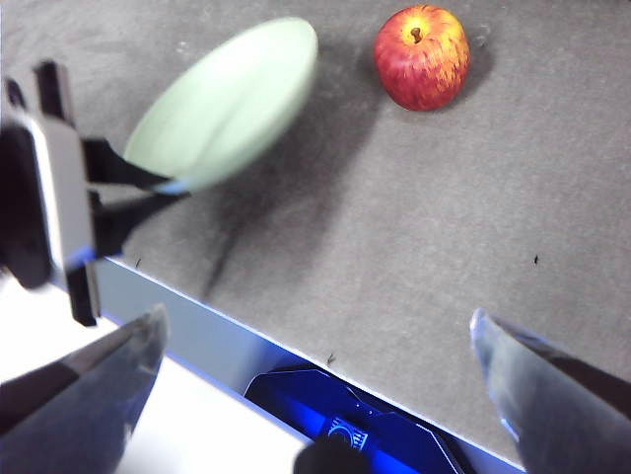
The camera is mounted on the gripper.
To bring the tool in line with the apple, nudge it right.
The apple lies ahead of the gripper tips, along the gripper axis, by 24 cm.
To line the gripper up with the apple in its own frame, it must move 8 cm up.
